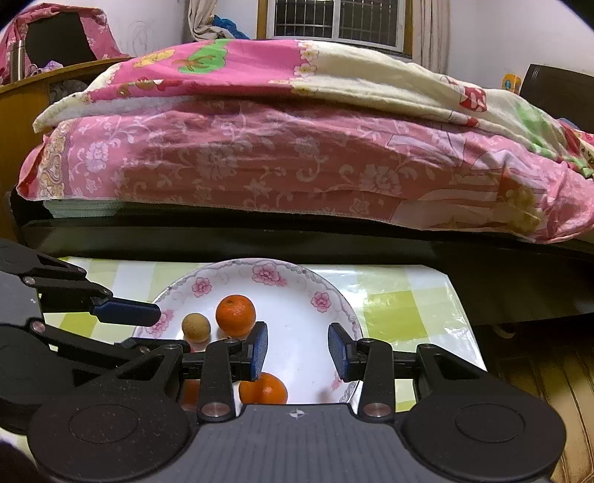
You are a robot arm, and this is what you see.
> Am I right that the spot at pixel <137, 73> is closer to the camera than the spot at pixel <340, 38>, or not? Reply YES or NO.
YES
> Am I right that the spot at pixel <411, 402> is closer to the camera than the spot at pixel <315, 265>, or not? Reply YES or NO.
YES
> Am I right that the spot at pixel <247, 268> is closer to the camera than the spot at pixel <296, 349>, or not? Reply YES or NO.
NO
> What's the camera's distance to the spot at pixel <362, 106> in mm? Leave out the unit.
251
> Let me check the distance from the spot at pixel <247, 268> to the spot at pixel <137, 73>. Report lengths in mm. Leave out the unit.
357
